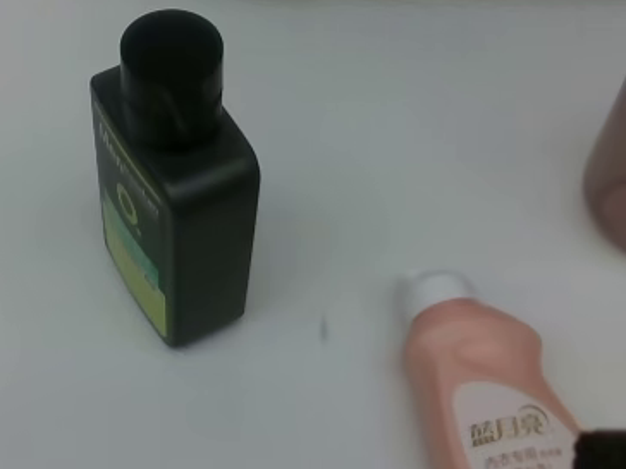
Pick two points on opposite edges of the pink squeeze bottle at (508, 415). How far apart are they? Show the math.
Real size ≈ 4.9 cm
Edge pixels: (427, 438), (560, 401)
Size in the image = √((560 - 427)² + (438 - 401)²) = 138 px
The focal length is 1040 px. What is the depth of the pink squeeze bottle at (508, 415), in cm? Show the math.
Depth = focal length × real size / size in the image = 1040 × 4.9 / 138 = 36.9 cm
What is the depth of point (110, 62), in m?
0.518
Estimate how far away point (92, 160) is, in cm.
48.1
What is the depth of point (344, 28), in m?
0.535
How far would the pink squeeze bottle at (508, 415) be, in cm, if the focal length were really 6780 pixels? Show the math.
Depth = focal length × real size / size in the image = 6780 × 4.9 / 138 = 240.7 cm
